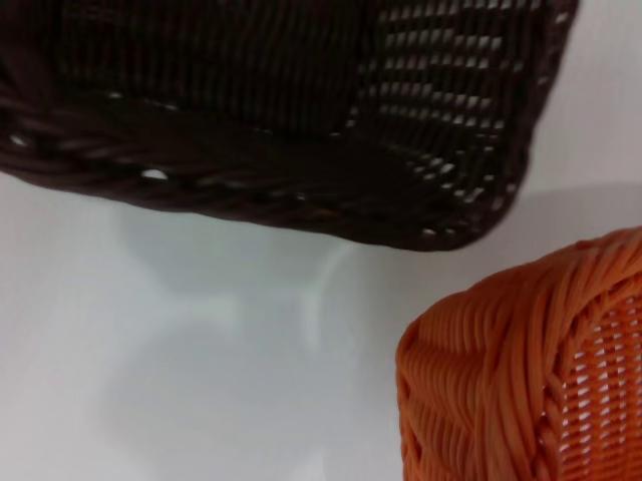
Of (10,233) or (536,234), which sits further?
(536,234)

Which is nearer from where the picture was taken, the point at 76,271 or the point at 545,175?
the point at 76,271

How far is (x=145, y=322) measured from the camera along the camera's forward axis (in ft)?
0.844

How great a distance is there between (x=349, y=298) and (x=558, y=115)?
0.154 metres

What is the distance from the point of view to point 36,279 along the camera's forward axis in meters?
0.241

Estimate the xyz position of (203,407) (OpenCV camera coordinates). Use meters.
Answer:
(-0.056, 0.074, 0.272)

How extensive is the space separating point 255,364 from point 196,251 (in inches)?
2.36

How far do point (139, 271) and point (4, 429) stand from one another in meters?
0.080

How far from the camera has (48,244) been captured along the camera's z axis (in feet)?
0.786

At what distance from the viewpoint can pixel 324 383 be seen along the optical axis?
0.967ft

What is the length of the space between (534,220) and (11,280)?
0.257m

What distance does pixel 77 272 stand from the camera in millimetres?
246

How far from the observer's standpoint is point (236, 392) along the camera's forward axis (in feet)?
0.909

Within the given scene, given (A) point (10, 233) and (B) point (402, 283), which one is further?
(B) point (402, 283)

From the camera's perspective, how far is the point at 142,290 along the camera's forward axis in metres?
0.255

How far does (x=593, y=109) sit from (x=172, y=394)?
0.879 ft

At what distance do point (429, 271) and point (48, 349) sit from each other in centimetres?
17.9

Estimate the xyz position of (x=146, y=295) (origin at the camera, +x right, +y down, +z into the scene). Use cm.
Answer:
(-7.6, 2.2, 25.6)

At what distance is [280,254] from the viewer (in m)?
0.276

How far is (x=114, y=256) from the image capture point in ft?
0.821

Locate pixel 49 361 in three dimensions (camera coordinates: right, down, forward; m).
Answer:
(-0.112, 0.048, 0.248)
